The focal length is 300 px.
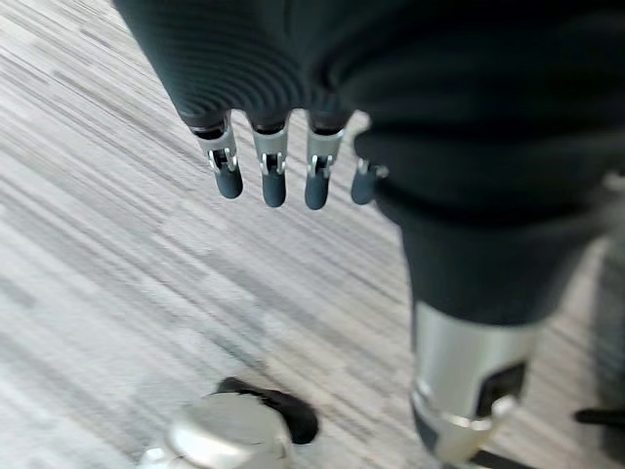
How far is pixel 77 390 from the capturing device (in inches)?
18.44

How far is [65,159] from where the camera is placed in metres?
0.571

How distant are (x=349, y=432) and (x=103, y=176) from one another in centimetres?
64.2

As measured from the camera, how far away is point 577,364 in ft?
2.090

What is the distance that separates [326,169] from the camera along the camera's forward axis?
146 mm

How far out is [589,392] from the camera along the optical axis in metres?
0.622

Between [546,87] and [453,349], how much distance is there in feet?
0.217

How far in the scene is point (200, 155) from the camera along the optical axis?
620mm

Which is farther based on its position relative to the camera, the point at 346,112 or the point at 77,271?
the point at 77,271

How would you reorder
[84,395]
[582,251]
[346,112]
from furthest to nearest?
1. [84,395]
2. [346,112]
3. [582,251]

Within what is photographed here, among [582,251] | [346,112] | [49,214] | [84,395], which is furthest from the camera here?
[49,214]

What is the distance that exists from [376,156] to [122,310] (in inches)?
22.57

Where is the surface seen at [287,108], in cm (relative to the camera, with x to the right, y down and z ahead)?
(-0.9, -4.0, 8.4)

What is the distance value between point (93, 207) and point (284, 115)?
60.9 centimetres

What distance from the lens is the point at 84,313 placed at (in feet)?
1.645

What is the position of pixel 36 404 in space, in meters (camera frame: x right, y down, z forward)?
(-0.427, 0.225, 0.453)

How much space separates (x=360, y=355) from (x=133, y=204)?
504 mm

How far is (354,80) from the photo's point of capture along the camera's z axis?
59mm

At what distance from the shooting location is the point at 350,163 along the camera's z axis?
0.681m

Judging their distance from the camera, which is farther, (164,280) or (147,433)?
(164,280)

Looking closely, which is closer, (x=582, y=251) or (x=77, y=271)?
(x=582, y=251)

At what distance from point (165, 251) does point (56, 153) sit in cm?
28.6

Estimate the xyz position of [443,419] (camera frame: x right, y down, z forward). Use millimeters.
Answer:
(47, 63, 117)
